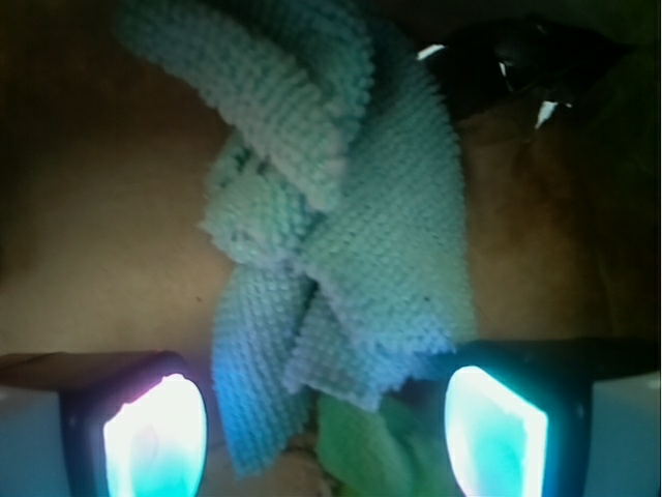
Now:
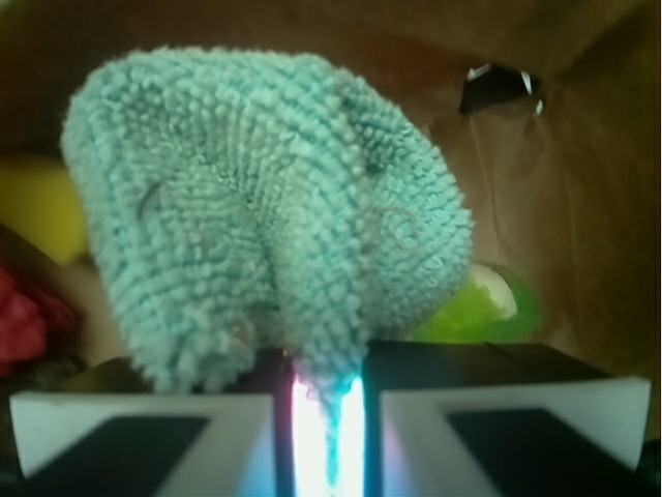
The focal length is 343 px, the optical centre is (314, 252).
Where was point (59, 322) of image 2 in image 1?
out of view
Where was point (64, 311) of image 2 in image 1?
out of view
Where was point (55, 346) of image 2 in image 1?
out of view
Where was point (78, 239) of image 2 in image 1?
out of view
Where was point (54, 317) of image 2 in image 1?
out of view
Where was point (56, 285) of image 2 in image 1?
out of view
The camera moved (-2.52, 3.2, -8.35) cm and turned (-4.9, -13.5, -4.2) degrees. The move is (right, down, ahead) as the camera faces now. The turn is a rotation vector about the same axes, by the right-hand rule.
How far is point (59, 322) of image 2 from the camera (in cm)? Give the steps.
In image 1: out of view, so can't triangulate
Depth by eye: about 14.6 cm
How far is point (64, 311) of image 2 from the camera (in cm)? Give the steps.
In image 1: out of view, so can't triangulate
Depth by eye: about 15.0 cm
